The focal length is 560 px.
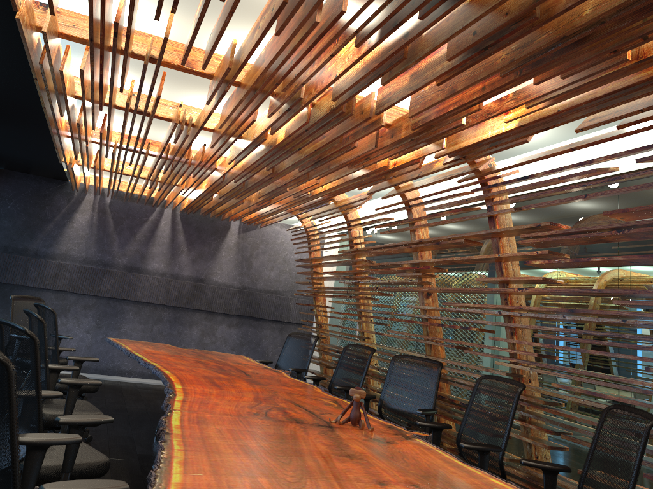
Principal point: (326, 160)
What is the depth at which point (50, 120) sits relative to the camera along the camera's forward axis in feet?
17.8

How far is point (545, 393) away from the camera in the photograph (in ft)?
13.6

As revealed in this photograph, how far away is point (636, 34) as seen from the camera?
102 inches

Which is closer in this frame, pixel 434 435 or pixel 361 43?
pixel 361 43

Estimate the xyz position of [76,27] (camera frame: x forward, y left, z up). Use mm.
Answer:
(3882, 1737, 925)

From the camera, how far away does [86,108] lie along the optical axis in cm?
490

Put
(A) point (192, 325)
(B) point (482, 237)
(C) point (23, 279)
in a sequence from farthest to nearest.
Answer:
(A) point (192, 325)
(C) point (23, 279)
(B) point (482, 237)

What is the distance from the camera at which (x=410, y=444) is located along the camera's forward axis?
3354mm

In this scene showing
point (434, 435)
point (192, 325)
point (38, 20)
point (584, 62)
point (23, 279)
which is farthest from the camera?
point (192, 325)

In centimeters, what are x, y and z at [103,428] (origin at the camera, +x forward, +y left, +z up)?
(604, 241, -289)

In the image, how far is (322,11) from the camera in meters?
3.05

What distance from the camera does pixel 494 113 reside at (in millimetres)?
3723

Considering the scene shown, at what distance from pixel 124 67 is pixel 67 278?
21.7 ft

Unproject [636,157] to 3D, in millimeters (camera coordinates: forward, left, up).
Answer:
(4939, -2734, 28)

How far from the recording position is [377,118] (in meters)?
4.31

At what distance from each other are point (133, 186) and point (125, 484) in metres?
6.78

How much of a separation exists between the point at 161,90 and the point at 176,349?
4.13 metres

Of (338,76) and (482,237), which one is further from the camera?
(482,237)

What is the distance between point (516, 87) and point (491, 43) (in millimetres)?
848

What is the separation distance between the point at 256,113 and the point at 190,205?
17.0 feet

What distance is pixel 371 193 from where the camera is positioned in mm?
6335

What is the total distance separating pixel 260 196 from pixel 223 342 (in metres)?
3.71

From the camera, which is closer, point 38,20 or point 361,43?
point 361,43
